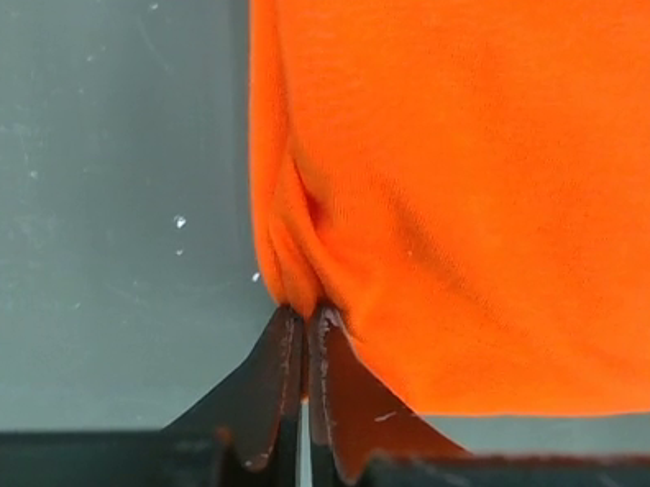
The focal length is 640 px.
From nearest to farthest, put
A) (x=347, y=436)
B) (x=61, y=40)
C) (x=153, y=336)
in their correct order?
(x=347, y=436), (x=61, y=40), (x=153, y=336)

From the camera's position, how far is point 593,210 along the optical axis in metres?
0.145

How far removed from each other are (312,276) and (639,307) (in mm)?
78

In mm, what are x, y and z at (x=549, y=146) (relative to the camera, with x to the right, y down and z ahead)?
(48, -21, 139)

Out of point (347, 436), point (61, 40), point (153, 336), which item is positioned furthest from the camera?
point (153, 336)

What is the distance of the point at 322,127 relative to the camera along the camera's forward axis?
0.421ft

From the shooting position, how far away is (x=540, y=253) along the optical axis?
5.70 inches

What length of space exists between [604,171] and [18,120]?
0.411ft

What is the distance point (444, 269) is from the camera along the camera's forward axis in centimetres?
14.2

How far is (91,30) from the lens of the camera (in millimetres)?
126

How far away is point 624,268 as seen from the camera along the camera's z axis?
0.491ft

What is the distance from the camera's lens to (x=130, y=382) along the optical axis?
0.492ft

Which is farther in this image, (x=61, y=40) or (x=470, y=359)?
(x=470, y=359)

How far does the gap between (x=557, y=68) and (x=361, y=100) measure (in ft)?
0.137

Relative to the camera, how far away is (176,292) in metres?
0.145

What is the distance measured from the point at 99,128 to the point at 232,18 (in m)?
0.036

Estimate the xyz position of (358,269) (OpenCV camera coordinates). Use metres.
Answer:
(0.007, 0.006, 0.140)

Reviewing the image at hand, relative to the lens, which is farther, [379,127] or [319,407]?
[379,127]

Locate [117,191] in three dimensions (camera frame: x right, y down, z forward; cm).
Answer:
(-4.5, -1.1, 13.6)

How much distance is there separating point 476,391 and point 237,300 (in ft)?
0.198

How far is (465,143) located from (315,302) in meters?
0.047

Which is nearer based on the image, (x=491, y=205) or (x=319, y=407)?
(x=319, y=407)

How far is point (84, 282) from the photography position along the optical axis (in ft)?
0.462
